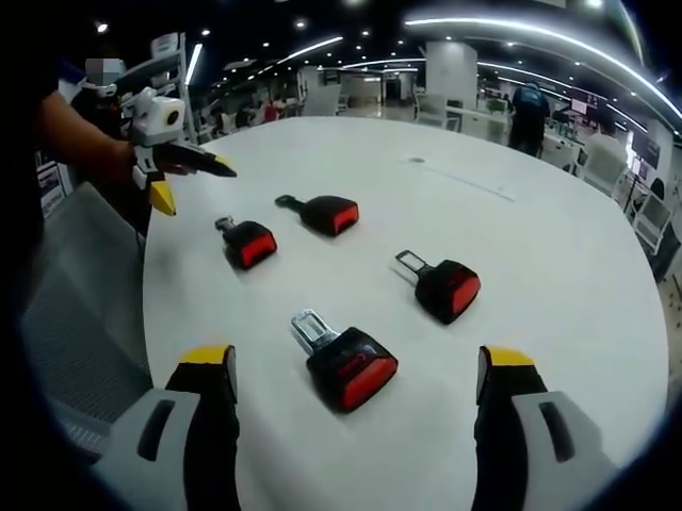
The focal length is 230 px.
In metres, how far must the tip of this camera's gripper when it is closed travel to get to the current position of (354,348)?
0.018

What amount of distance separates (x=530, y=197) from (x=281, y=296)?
0.562 m

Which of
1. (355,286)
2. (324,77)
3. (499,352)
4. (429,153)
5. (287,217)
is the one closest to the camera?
(499,352)

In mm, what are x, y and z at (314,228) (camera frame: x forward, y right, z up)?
(310, -44, 34)

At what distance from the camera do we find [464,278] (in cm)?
18.1

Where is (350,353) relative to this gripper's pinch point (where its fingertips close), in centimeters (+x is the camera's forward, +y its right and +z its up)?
(1.5, -0.2, -0.6)

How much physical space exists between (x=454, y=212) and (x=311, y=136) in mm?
782

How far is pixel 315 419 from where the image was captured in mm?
127

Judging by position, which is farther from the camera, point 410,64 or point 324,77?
point 324,77

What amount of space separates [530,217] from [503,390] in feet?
1.336

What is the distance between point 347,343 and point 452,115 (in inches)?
118.68

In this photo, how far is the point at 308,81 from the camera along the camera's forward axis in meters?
4.464

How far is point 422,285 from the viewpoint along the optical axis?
196 mm

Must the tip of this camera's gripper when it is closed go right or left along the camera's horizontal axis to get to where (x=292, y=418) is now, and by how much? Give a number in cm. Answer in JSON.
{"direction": "left", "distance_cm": 4.3}

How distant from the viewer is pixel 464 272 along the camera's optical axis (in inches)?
7.35

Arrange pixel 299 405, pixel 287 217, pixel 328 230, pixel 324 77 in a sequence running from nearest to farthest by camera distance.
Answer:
pixel 299 405, pixel 328 230, pixel 287 217, pixel 324 77

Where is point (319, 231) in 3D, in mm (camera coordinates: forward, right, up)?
(308, -38, 29)

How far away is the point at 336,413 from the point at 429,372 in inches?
3.08

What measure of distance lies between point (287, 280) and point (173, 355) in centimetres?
15.5

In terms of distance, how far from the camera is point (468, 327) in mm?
177

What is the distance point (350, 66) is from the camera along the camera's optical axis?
4.216 meters

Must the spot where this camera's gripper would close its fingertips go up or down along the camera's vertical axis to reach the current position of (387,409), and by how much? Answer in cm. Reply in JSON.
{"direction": "down", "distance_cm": 5.1}

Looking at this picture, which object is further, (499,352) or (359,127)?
(359,127)

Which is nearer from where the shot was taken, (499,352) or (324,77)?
(499,352)

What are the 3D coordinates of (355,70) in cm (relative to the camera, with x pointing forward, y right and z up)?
(426.3, 22.0, 453.6)

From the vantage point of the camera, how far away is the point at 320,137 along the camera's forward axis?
85.4cm

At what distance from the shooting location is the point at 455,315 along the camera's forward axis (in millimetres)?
178
